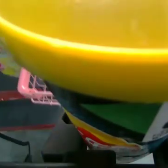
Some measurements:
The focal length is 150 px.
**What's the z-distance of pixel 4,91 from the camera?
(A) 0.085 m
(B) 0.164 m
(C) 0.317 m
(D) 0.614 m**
(D) 0.614 m

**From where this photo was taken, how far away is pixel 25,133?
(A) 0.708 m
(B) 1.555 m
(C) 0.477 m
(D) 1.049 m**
(D) 1.049 m

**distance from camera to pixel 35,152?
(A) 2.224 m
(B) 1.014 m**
(B) 1.014 m

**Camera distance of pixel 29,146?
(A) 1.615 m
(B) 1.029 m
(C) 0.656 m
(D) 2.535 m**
(B) 1.029 m

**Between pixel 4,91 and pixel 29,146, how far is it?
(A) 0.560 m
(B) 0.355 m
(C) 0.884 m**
(A) 0.560 m

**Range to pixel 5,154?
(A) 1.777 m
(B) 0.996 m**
(B) 0.996 m

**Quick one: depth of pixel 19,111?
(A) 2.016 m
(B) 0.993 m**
(B) 0.993 m

